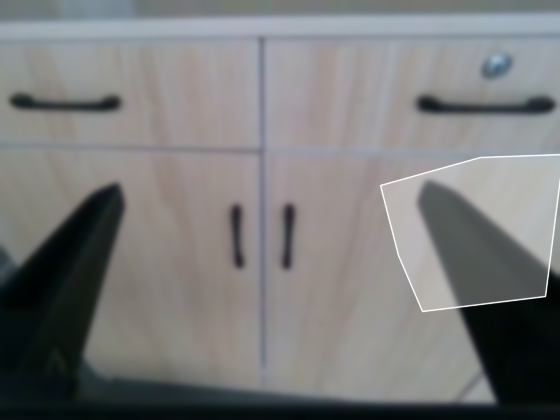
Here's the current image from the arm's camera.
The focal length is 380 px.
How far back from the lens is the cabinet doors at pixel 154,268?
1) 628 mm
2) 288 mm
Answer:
1
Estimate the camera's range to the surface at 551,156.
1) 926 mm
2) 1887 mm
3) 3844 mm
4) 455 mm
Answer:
4
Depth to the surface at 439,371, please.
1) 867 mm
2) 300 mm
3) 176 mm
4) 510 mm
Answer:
1
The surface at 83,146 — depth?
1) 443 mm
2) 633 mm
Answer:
1
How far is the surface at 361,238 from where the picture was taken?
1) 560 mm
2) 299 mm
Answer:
1
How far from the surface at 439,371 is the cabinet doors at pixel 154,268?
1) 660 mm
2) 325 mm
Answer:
1
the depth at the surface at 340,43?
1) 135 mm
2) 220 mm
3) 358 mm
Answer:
3
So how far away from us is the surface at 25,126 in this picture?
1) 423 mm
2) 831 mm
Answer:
1
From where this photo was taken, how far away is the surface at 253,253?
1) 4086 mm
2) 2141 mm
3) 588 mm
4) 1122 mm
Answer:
3
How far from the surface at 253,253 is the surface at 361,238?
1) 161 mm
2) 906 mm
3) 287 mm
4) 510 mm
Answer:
1
